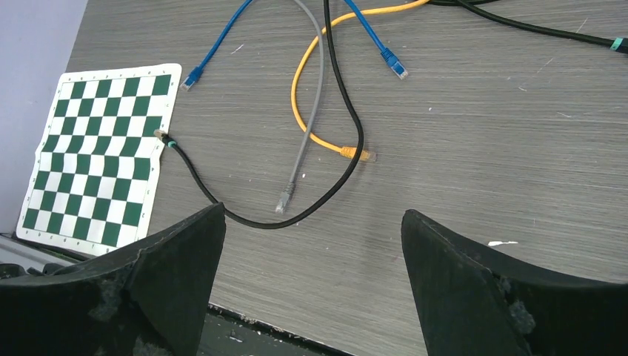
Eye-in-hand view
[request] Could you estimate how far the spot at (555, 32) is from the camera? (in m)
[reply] About 0.340 metres.
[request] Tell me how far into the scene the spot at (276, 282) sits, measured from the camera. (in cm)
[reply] Looks like 40.1 centimetres.
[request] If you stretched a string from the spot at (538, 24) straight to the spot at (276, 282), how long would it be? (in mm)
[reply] approx 425 millimetres
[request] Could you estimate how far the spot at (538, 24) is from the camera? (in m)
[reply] Somewhere near 0.351 metres.
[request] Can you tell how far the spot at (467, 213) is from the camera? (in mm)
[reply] 339 millimetres, roughly.
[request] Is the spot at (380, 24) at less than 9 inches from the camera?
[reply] Nope
